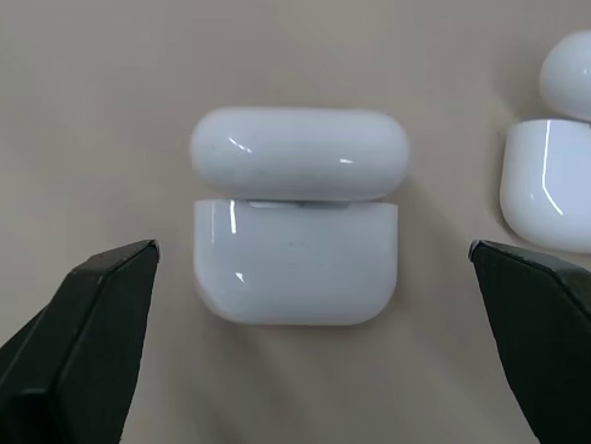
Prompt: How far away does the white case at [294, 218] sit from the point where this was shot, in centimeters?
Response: 10.7 centimeters.

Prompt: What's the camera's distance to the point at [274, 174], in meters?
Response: 0.098 meters.

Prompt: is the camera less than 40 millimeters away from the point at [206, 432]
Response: No.

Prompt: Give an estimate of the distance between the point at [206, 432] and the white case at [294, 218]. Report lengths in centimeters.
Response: 5.4 centimeters.

